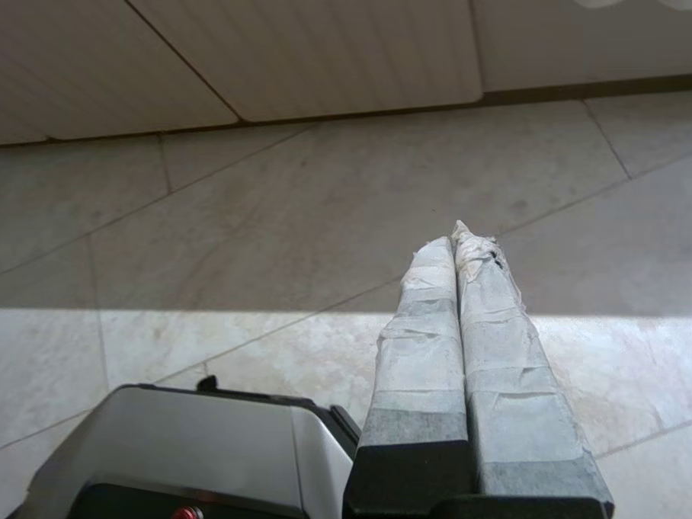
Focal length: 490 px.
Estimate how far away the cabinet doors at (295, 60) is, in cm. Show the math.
Physical span ≈ 42.4 cm
Edges: (187, 60), (476, 60)
Apparent span = 476 - 187 = 289 px
Distance from the camera = focal length × physical span / apparent span = 490 × 42.4 / 289 = 71.9 cm
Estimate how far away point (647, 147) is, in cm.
74.8
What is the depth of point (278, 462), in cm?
45.8
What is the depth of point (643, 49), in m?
0.67
